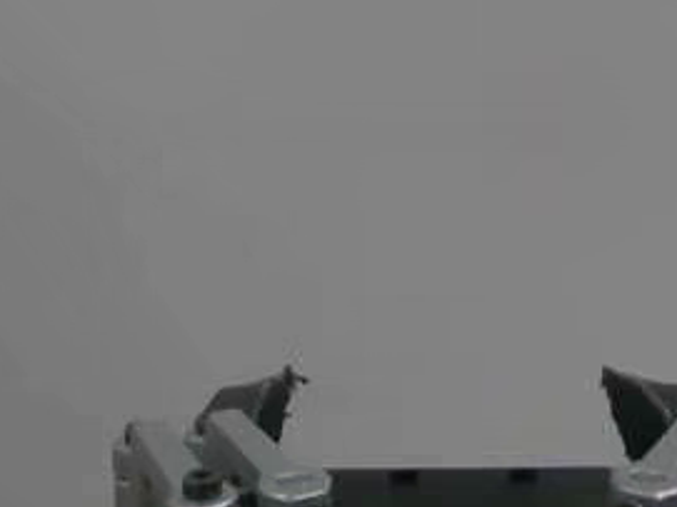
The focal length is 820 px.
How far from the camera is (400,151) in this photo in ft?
1.97

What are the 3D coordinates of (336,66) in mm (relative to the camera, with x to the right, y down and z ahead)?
(-1, -136, 590)

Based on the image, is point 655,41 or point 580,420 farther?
point 580,420

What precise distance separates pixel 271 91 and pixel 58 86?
151mm

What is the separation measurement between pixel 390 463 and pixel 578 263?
0.21 metres

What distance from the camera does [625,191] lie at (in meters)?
0.60

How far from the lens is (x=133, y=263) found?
24.37 inches

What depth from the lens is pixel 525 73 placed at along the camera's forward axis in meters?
0.59

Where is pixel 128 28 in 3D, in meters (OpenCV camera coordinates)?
(-0.148, -0.161, 0.589)

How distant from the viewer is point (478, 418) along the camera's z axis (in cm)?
63.5

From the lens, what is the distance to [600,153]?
597 mm

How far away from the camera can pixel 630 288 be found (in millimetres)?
615

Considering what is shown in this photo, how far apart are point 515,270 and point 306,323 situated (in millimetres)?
162

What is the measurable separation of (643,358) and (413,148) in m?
0.24

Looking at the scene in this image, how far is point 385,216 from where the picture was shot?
0.61m

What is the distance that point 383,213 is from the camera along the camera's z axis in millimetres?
609

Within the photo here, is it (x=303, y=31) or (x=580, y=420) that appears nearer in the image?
(x=303, y=31)

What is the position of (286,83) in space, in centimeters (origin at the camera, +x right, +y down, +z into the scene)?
(-3.7, -12.3, 59.3)

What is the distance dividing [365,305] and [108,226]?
0.20 m

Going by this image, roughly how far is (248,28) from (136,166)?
0.13 meters
